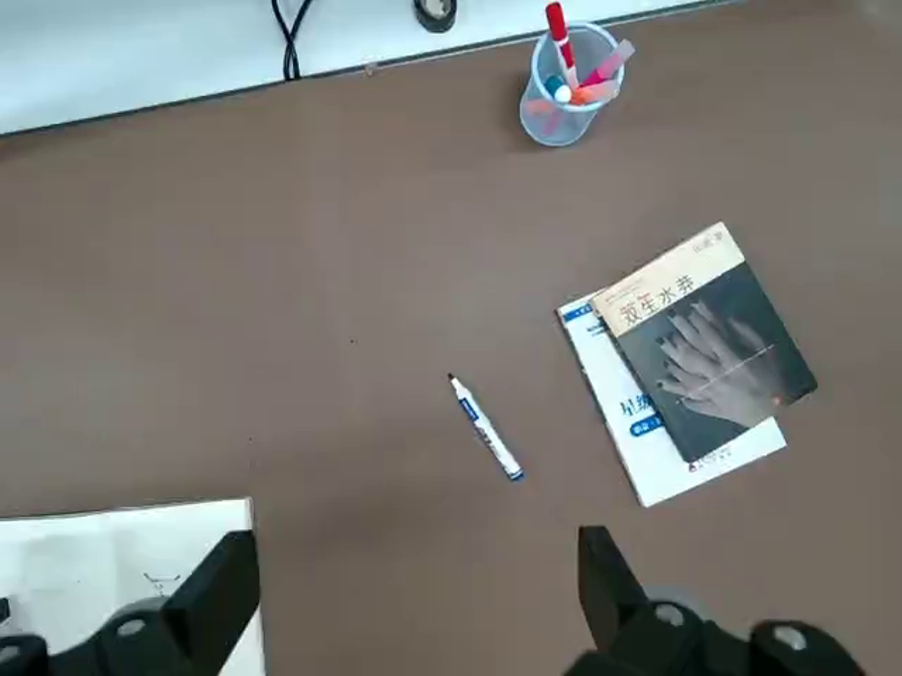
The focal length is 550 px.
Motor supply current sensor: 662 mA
Check the distance from my fingertips to the marker @ (484, 427). I need it in millimeters. Roughly is fine. Answer: The marker @ (484, 427) is 444 mm away.
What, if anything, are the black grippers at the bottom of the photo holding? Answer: Nothing that can be seen
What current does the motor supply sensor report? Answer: 662 mA
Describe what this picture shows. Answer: Two black robot grippers reach over a brown tabletop with a white and blue marker, two overlapping books, a clear cup of pens and a white board in the lower left corner.
